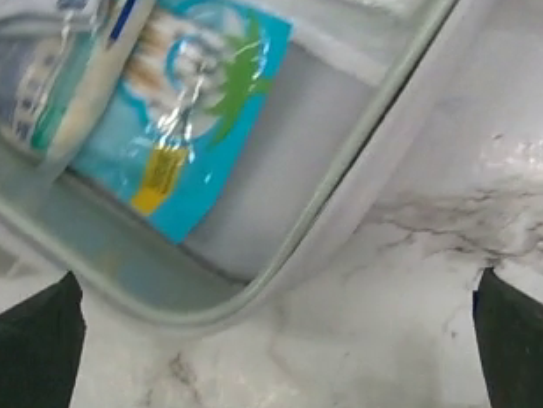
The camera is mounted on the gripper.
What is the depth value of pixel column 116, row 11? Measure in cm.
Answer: 25.7 cm.
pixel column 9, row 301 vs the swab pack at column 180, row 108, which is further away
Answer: Pixel column 9, row 301.
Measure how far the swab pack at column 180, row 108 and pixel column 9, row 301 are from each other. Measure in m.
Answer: 0.125 m.
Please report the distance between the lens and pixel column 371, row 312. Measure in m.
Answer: 0.278 m.
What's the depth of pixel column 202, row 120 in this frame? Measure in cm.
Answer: 26.5 cm.
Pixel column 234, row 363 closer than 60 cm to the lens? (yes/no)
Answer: Yes.
